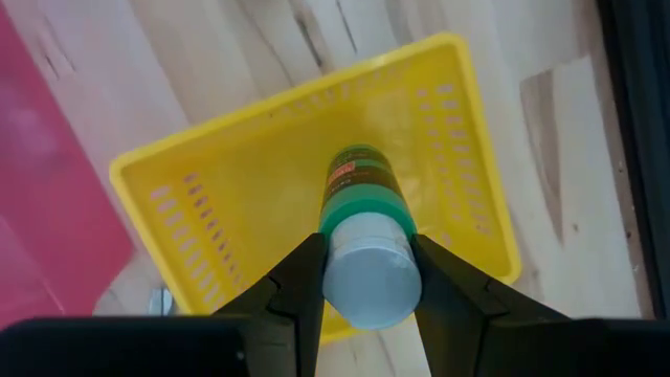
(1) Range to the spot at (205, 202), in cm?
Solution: 19.2 centimeters.
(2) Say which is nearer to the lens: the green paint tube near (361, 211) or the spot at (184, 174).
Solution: The green paint tube near (361, 211).
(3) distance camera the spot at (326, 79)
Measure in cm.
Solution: 13.3 centimeters.
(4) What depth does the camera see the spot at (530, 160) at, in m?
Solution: 0.200 meters.
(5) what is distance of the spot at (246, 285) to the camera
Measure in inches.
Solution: 8.1 inches.
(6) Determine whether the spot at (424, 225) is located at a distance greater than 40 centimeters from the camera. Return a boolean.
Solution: False
